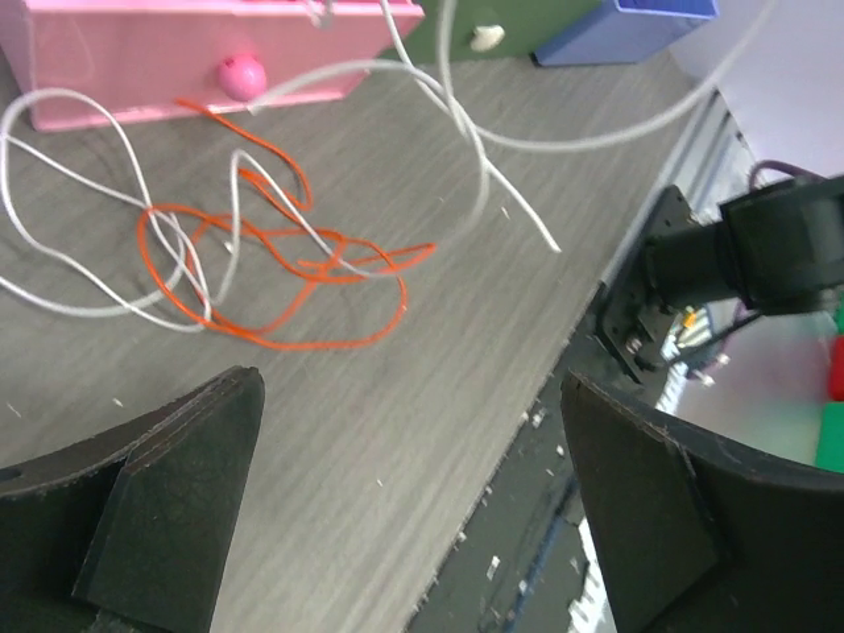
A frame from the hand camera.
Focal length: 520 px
[INFO] camera range to the pink plastic bin at <132, 61>: 18 cm
[INFO] hand lateral shift for the pink plastic bin at <132, 61>: Left: 10 cm
